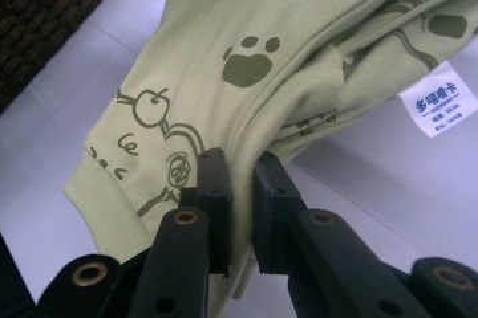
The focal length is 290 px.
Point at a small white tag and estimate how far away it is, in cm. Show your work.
Location: (440, 101)
Edge pixels: (413, 119), (464, 83)
Size in pixels = √((464 − 413)² + (119 − 83)²) = 62 px
True size ≈ 3.6 cm
Distance = focal length × true size ÷ size in pixels = 290 × 3.6 ÷ 62 = 16.8 cm
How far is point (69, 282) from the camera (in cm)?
5.3
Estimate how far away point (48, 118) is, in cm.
28.1
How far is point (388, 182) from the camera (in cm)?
16.6
